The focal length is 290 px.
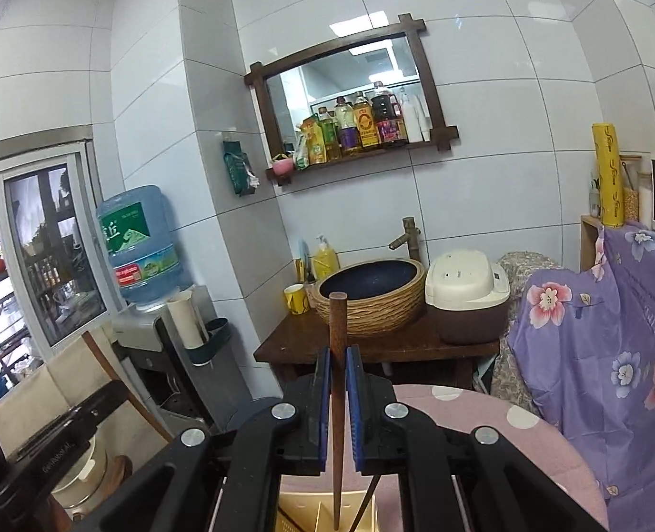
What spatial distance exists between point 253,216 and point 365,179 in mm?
462

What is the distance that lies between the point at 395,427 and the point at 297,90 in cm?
129.6

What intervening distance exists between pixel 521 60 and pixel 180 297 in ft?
4.959

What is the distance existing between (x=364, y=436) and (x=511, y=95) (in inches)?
48.44

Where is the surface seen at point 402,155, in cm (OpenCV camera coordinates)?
(28.5, -42.7, 104.6)

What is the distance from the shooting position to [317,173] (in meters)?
1.181

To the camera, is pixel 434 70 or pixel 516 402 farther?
pixel 434 70

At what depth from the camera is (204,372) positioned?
0.949 meters

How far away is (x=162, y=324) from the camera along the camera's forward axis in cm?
81.7

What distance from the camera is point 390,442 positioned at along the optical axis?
6.5 cm

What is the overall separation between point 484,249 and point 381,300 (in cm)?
56.4

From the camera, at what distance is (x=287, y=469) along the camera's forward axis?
0.196 feet

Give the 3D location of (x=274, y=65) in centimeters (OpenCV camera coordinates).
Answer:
(-23.3, -85.4, 102.4)

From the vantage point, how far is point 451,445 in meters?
0.060

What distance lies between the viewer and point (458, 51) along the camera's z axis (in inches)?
32.19

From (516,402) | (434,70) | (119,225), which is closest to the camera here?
(516,402)

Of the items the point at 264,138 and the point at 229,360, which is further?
the point at 264,138

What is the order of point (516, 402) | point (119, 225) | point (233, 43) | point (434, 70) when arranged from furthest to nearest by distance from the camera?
point (233, 43), point (434, 70), point (119, 225), point (516, 402)

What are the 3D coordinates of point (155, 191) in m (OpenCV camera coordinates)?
(-0.600, -0.266, 0.872)

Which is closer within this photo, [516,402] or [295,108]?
[516,402]

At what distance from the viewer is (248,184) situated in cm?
99.8

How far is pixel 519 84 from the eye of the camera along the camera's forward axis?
2.561 feet

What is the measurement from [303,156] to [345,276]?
490mm
